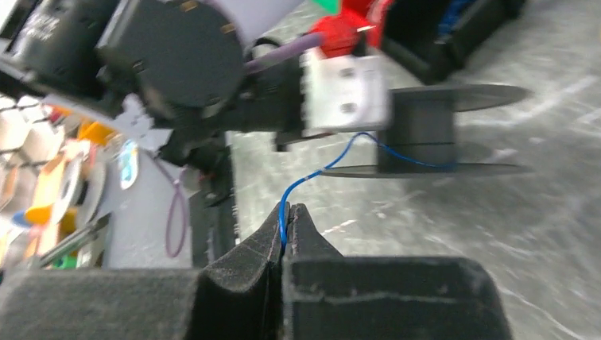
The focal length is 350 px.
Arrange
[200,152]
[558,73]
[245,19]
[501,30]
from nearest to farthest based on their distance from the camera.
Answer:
[558,73] → [501,30] → [200,152] → [245,19]

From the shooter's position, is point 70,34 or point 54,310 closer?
point 54,310

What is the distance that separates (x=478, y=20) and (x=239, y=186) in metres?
0.461

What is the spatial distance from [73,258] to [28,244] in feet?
5.914

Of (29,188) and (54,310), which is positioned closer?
(54,310)

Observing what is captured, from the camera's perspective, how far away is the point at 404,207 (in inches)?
17.60

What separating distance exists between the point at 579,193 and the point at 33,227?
2.877 metres

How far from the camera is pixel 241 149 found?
2.254 feet

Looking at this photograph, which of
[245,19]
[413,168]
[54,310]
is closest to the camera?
[54,310]

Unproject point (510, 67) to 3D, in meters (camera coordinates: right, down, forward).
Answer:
(0.266, -0.129, 0.428)

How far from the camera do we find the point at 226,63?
181 millimetres

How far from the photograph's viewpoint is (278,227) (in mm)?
110

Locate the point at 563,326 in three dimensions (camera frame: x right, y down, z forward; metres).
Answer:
(0.245, 0.146, 0.316)

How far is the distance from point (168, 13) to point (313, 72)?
0.082m

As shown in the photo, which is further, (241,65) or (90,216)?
(90,216)

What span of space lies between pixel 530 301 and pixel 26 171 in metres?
3.124

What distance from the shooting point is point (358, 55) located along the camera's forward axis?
0.196 metres

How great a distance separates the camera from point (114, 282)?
3.3cm

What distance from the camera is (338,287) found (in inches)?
1.26

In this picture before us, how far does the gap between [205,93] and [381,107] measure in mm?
99

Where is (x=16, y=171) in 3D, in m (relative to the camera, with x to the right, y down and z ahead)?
(-2.033, 0.008, 2.473)

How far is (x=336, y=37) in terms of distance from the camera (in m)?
0.191

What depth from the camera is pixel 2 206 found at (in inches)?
91.56
